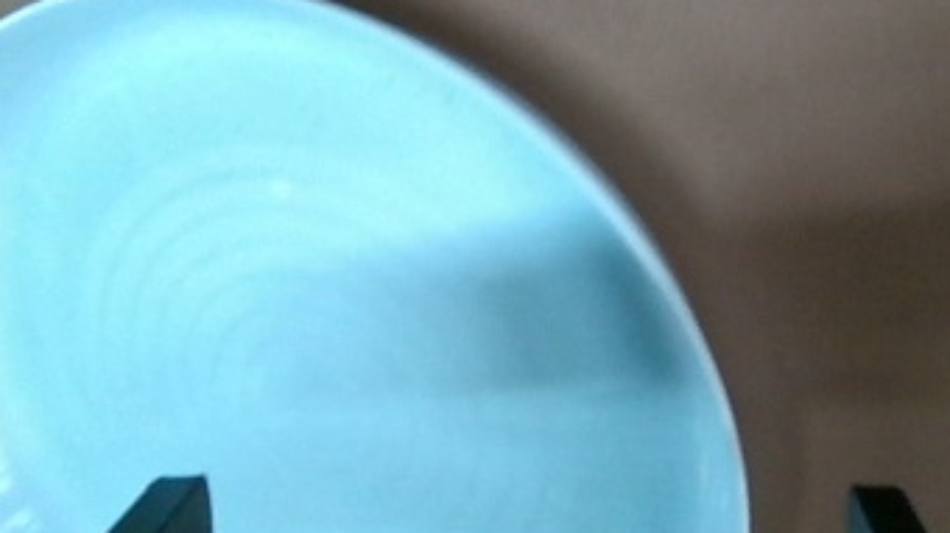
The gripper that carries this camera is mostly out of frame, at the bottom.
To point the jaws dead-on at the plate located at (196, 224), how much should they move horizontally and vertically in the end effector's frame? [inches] 2.8 left, then 1.3 up
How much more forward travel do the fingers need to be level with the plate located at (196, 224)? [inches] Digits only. 2.1
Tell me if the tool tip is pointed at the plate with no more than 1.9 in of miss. no
